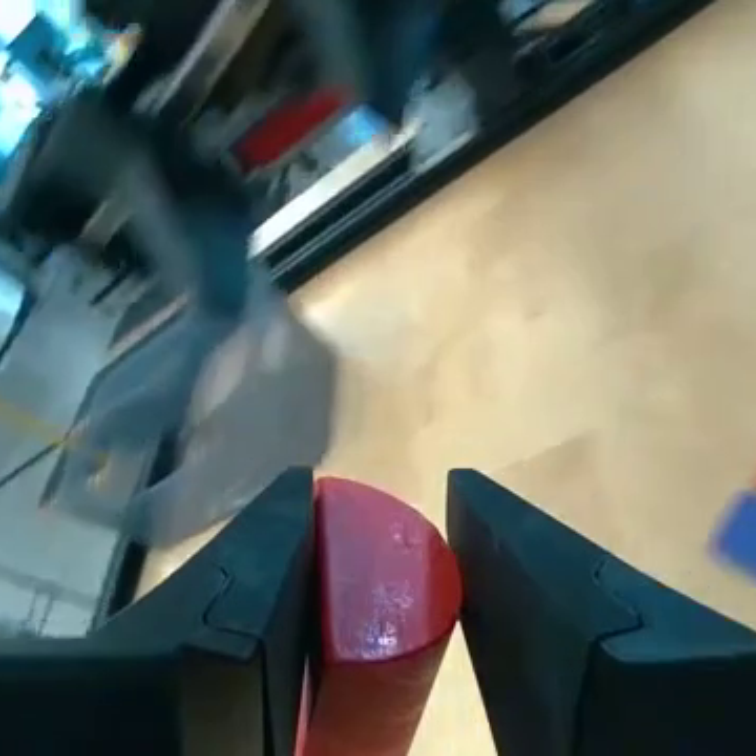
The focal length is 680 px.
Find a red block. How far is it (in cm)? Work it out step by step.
Position in the image: (381, 578)
Endpoints: (318, 616), (455, 626)
Apparent size = sqrt((455 - 318)**2 + (626 - 616)**2) = 137 px
True size ~ 1.8 cm
Depth = focal length * true size / apparent size = 680 * 1.8 / 137 = 8.9 cm
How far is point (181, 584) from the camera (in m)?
0.067
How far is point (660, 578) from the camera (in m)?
0.247
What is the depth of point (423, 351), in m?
0.430
